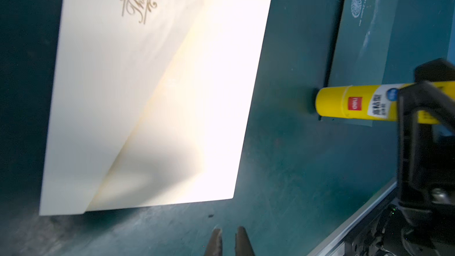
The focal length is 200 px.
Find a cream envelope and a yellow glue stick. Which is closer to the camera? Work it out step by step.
Cream envelope: at (177, 161), depth ≈ 12.2 cm
Yellow glue stick: at (347, 102), depth ≈ 16.0 cm
Compare the depths: 12.2 < 16.0
Answer: cream envelope
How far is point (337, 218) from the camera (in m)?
0.245
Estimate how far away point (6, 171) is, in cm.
8.3
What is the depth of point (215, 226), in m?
0.146
